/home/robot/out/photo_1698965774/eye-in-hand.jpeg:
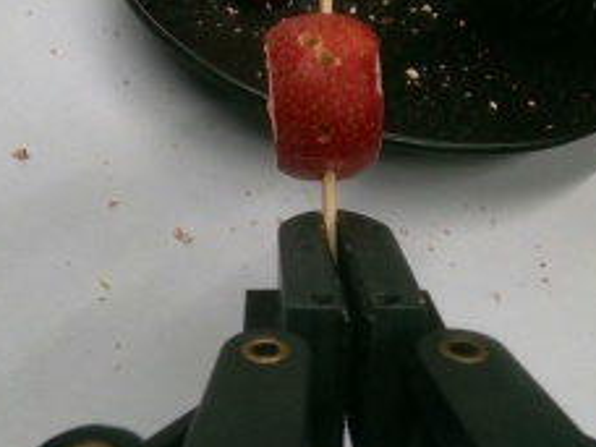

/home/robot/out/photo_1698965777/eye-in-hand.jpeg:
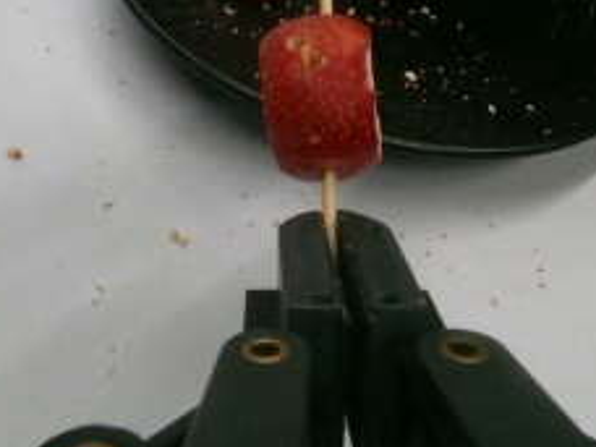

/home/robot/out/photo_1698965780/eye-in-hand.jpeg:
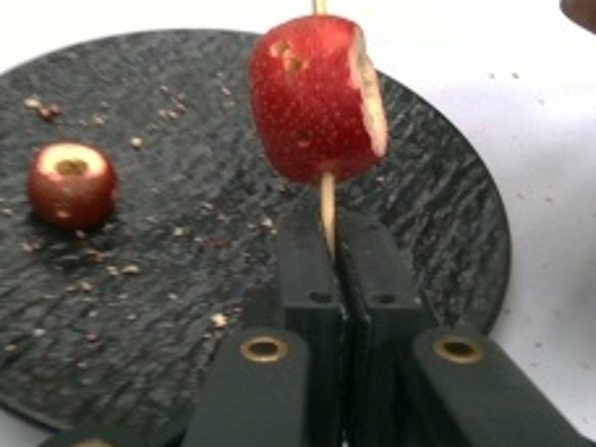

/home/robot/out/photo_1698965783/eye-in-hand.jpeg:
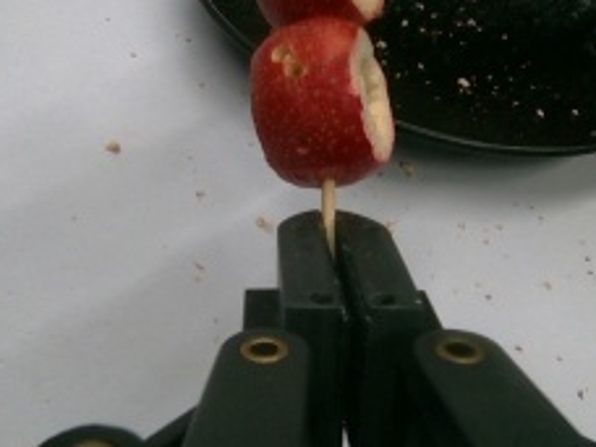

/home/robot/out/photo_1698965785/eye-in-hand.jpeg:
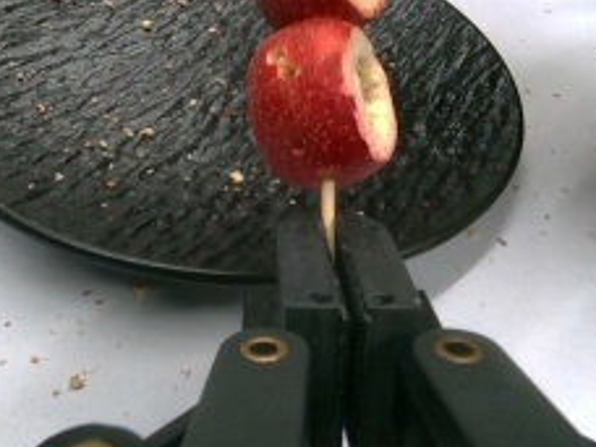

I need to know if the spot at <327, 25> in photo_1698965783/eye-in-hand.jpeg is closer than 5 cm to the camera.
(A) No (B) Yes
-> A
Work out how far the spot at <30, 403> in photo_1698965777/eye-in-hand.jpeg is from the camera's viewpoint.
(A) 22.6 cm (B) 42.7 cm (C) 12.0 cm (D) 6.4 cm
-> C
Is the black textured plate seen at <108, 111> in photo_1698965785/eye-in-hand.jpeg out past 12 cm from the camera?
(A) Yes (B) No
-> A
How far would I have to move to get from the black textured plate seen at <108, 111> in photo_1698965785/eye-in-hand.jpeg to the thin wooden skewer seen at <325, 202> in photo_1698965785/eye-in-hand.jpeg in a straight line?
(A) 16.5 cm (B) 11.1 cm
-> B
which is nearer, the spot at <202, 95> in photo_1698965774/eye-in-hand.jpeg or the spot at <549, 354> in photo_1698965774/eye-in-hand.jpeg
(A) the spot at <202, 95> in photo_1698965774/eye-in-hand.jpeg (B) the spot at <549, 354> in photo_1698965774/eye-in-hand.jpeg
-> B
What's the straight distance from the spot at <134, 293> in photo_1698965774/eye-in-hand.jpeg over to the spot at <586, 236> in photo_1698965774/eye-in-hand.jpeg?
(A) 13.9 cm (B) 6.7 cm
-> A
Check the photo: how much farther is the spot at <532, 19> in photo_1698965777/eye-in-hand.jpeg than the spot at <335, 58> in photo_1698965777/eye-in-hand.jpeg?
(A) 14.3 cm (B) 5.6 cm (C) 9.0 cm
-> A
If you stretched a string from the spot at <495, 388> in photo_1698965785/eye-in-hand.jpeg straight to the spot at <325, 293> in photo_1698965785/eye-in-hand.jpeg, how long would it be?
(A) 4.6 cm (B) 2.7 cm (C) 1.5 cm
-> B
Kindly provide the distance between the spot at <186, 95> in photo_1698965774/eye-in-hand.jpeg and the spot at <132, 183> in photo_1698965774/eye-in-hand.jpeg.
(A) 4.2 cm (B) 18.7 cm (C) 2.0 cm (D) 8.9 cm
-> A
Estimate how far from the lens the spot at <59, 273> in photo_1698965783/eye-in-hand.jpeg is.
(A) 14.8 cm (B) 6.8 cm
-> A
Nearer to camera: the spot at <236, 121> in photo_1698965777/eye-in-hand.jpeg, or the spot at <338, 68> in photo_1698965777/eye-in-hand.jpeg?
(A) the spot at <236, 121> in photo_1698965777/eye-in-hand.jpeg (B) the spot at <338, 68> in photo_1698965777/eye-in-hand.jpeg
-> B
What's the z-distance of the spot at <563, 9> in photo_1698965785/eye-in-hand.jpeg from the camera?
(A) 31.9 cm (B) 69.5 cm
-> A
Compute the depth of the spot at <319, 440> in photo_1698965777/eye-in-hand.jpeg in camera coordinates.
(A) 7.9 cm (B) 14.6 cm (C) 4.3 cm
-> A
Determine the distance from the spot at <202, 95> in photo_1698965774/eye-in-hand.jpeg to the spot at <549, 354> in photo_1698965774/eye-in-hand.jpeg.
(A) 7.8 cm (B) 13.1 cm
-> B
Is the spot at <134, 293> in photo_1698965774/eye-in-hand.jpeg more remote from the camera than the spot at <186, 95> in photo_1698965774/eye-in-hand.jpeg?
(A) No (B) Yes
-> A
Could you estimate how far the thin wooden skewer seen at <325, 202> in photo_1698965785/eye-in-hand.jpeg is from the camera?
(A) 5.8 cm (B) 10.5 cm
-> B
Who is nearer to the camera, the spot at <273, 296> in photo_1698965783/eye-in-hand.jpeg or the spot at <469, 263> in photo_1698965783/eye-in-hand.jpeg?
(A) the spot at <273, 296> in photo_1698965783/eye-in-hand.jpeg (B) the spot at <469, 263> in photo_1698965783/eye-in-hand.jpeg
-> A
